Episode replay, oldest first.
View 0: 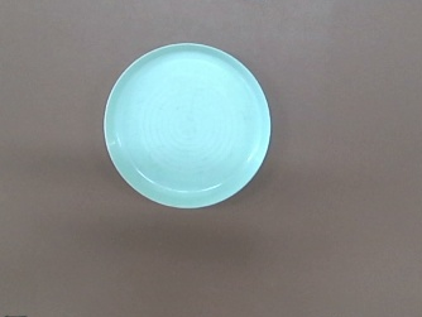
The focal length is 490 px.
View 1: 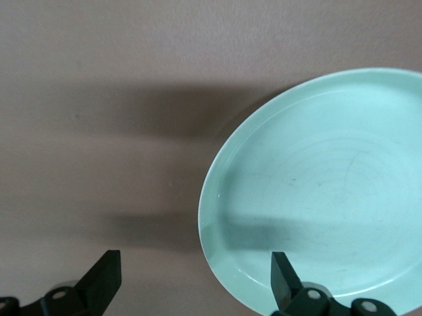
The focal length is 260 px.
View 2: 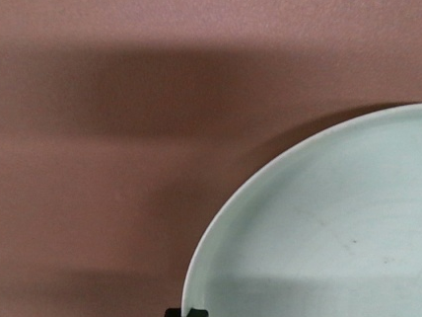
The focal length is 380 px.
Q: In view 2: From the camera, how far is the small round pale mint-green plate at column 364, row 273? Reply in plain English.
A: Its depth is about 0.149 meters.
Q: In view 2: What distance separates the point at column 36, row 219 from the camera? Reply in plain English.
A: Approximately 0.152 meters.
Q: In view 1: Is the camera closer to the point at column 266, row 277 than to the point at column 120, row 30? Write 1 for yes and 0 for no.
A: 0
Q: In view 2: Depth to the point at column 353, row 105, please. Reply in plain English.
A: Maybe 0.136 meters.
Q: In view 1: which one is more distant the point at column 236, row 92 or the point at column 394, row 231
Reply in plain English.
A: The point at column 394, row 231, it's more distant.
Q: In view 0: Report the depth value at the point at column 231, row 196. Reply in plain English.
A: Estimated at 0.577 meters.
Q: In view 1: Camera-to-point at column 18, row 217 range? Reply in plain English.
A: It's about 0.183 meters away.
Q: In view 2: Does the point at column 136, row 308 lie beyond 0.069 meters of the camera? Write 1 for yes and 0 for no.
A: 1
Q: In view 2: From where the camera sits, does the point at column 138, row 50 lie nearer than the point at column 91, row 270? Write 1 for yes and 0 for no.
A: 1
